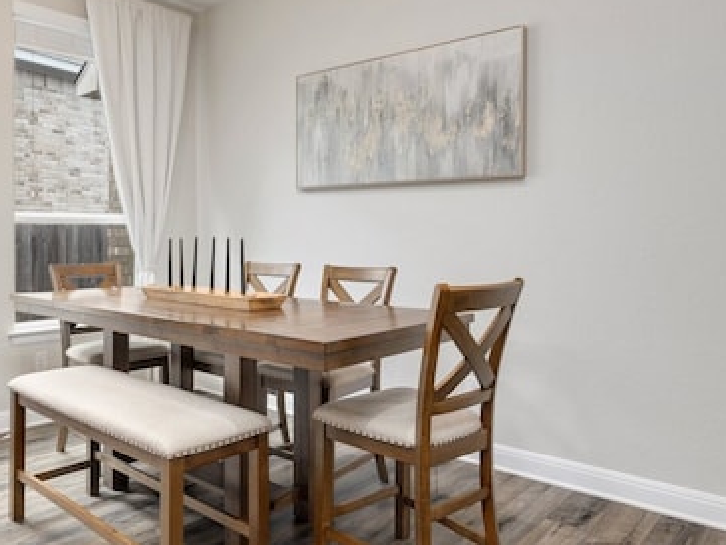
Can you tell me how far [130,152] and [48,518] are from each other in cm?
226

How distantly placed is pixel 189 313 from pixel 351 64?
1.96 m

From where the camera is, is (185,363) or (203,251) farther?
(203,251)

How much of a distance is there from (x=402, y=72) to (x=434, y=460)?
2135 mm

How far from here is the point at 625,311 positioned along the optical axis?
273 centimetres

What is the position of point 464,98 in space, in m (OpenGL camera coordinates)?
(0.48, 0.85, -3.03)

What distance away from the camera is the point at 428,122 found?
3154 mm

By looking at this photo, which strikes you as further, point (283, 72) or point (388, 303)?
point (283, 72)

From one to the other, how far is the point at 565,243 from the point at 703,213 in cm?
52

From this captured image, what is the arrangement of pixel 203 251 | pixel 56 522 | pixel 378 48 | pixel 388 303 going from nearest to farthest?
pixel 56 522, pixel 388 303, pixel 378 48, pixel 203 251

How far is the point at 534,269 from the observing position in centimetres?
295

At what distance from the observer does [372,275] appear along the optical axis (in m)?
2.85

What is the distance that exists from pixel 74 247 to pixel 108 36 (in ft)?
4.38

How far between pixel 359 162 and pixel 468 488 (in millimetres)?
1729

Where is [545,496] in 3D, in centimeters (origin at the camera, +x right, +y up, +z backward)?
(75, -94, -279)

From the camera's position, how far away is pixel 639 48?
8.65 ft

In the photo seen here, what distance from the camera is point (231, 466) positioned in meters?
2.03

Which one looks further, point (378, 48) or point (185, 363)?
point (378, 48)

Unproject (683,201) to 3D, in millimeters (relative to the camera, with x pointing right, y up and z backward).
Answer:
(1224, 283, -2584)

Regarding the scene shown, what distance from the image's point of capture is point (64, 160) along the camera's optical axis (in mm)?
3562

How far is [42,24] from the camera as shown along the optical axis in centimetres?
332

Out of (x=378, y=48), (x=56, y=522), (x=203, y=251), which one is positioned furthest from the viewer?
(x=203, y=251)

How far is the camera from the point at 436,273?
3.22 m
